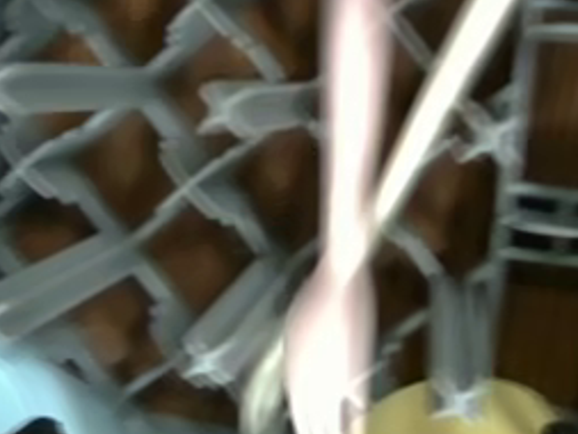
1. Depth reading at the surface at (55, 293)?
about 0.189 meters
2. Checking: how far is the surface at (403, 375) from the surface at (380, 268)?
about 0.034 meters
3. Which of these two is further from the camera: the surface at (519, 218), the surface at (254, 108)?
the surface at (519, 218)
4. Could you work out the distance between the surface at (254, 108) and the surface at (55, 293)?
about 0.072 meters
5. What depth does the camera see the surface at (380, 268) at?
about 0.234 meters
